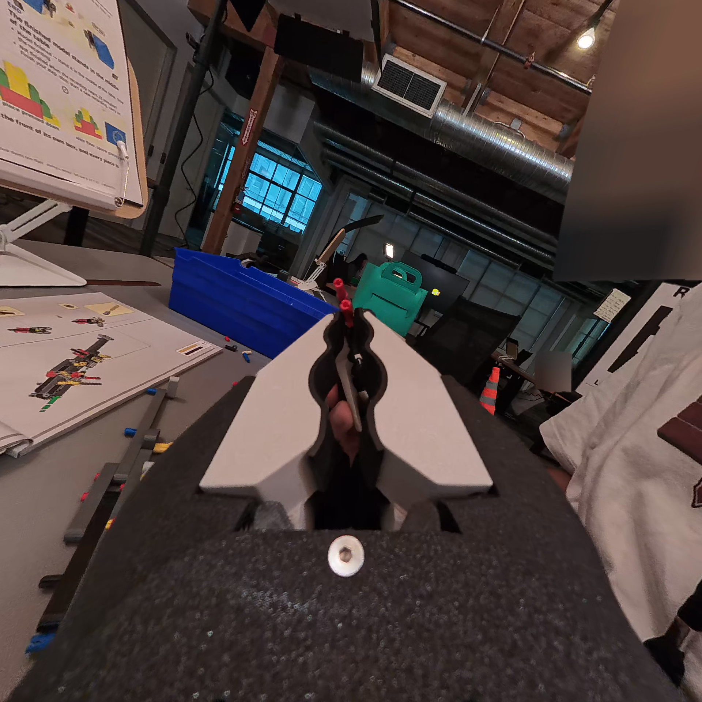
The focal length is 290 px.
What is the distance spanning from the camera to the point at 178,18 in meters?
3.592

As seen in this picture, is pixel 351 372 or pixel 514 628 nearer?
pixel 514 628

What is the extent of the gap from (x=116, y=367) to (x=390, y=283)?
3.924ft

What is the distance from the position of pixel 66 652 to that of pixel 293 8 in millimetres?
1034

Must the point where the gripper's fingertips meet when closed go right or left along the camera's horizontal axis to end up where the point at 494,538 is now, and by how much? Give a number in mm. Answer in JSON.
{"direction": "right", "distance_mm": 27}

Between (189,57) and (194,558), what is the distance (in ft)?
19.480

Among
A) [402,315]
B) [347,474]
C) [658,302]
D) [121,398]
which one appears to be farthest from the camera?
[402,315]

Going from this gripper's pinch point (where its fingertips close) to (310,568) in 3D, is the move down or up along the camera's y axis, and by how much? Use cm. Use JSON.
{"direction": "down", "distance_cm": 5.0}

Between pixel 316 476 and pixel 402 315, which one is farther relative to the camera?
pixel 402 315

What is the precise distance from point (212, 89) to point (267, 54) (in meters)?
1.429

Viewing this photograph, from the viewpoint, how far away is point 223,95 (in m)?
4.699

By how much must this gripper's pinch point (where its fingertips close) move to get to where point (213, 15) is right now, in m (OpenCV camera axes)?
(-0.289, -0.692, 0.467)

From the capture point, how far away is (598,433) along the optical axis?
34.7 cm

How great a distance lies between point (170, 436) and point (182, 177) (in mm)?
5894

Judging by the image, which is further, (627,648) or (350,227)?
(350,227)

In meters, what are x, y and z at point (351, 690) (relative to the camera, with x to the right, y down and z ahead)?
(0.000, 0.043, 0.037)

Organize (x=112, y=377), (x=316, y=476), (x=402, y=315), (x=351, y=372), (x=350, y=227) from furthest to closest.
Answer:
(x=350, y=227), (x=402, y=315), (x=112, y=377), (x=351, y=372), (x=316, y=476)

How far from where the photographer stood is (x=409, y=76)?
2.905m

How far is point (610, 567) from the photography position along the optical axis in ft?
0.773

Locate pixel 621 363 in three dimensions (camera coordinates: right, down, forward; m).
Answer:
(0.545, 0.025, 0.593)

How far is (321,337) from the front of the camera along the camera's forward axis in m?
0.113

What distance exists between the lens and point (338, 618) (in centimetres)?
4.3

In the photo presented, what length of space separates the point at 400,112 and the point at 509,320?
10.317 feet

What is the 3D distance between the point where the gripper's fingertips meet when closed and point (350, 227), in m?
1.604

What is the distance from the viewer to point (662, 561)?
0.211 metres

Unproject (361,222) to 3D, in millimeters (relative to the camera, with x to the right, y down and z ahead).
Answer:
(62, -740, 1691)

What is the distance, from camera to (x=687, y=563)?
0.200 meters
